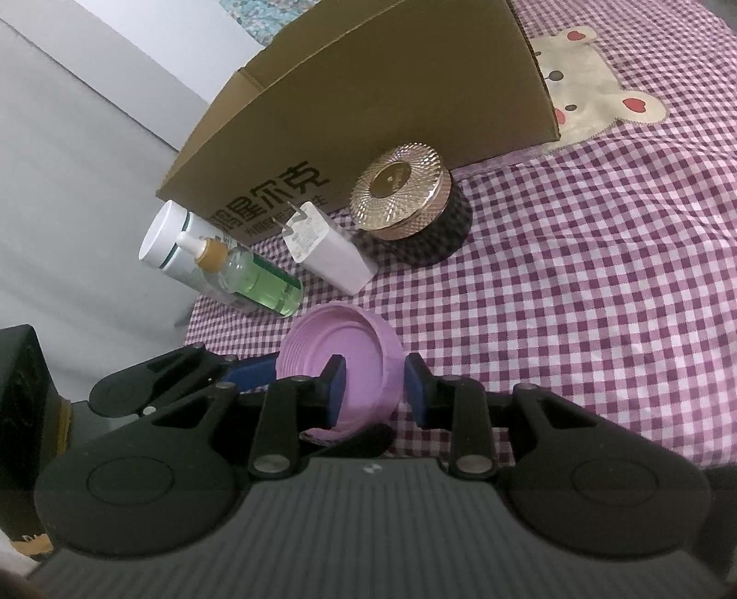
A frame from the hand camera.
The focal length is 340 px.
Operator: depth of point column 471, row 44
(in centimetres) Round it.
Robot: Point column 471, row 44 sits about 13 cm away.
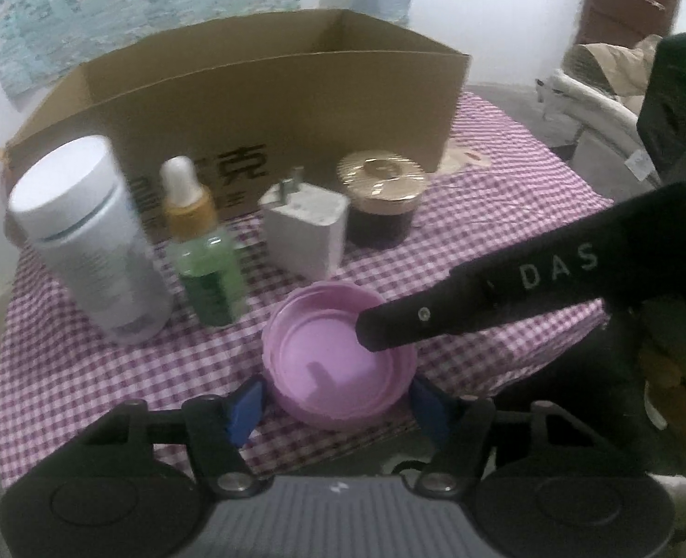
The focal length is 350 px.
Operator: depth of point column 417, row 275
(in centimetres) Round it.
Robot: Point column 417, row 275 sits about 23 cm away.
